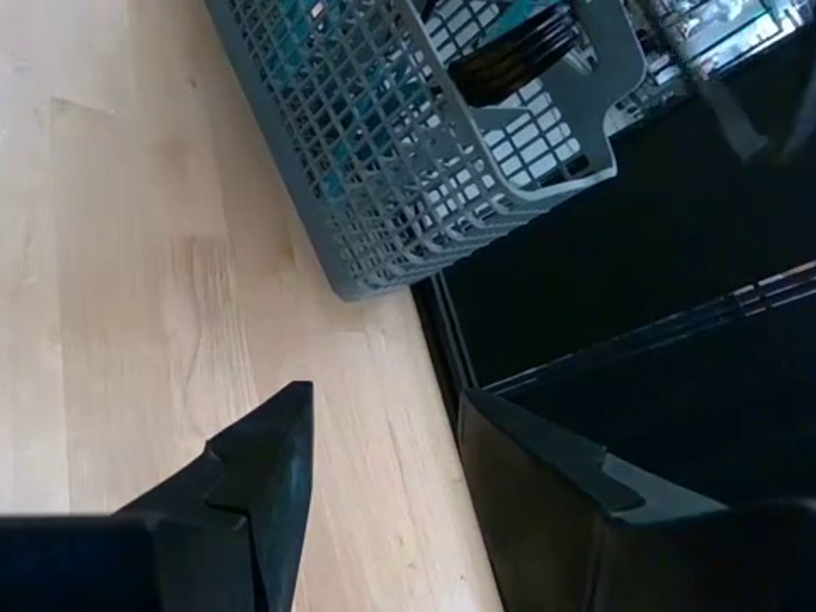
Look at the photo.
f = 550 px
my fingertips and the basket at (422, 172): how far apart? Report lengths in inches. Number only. 9
